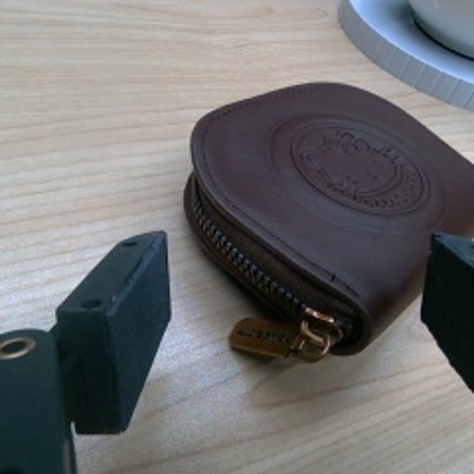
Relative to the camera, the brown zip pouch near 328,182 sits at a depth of 13.3 cm.
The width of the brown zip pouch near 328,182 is 8.5 cm.
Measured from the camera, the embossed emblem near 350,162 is 14.4 cm away.
